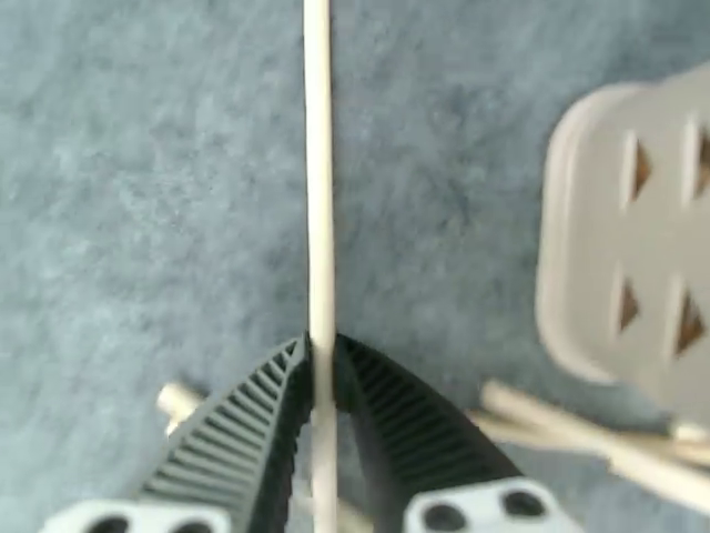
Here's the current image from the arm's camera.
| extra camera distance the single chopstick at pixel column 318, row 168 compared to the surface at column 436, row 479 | 4 cm |
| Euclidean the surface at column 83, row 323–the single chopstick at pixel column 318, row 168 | 7 cm |
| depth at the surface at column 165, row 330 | 12 cm |
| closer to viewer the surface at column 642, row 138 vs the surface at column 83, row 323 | the surface at column 642, row 138 |
